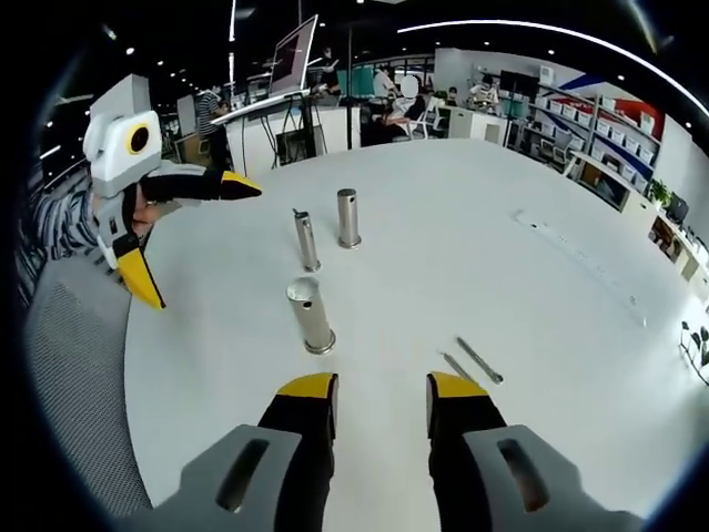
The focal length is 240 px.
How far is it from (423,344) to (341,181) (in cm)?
33.3

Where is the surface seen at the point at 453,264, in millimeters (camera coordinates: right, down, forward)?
(106, -2, 237)

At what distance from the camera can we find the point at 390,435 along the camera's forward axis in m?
0.123

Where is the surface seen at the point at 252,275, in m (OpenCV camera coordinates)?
(-0.112, 0.010, 0.240)

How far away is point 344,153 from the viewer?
557 mm

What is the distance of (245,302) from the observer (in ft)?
0.700

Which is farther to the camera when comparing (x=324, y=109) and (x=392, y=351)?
(x=324, y=109)

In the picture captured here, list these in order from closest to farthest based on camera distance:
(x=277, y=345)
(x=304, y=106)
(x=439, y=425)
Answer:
(x=439, y=425)
(x=277, y=345)
(x=304, y=106)

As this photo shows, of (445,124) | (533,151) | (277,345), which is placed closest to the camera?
(277,345)

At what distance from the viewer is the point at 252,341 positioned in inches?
7.10

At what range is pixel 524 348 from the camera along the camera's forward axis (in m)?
0.155

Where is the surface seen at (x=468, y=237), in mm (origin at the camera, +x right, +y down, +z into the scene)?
(144, -37, 272)

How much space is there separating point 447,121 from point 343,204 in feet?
12.059

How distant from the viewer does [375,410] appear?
137 millimetres

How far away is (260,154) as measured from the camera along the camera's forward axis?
1.748 m

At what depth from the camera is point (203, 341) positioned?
17.9 centimetres

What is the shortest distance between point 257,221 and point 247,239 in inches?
1.81

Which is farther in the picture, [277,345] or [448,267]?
[448,267]

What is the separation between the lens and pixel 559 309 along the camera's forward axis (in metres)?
0.177

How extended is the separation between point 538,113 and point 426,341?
18.423 ft

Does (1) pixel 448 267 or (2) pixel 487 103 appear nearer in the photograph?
(1) pixel 448 267

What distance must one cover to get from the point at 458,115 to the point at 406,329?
3.556 metres

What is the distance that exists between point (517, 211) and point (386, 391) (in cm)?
36.5
